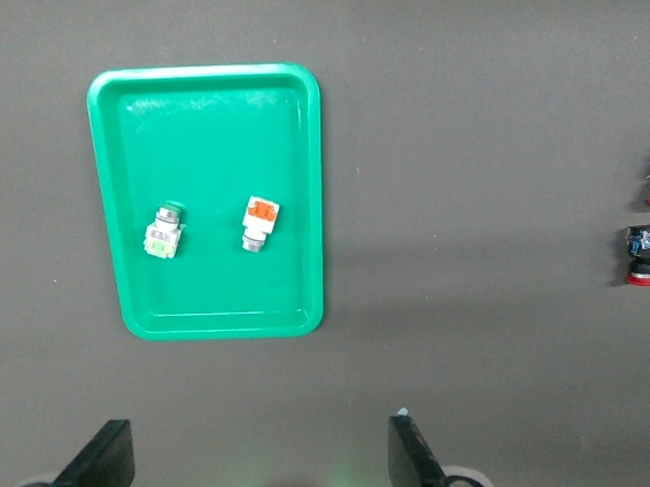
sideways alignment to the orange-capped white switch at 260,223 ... Left 1.1 inches
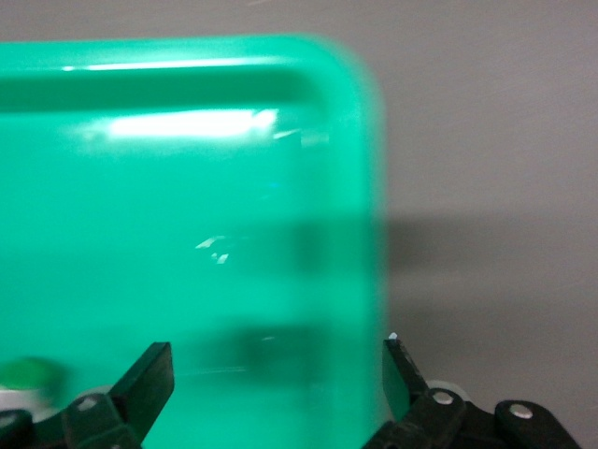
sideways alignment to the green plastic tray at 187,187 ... Left 2.0 inches
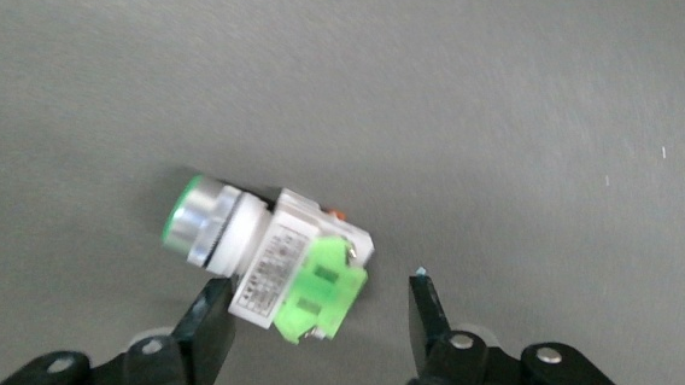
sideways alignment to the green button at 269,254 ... Left 0.6 inches
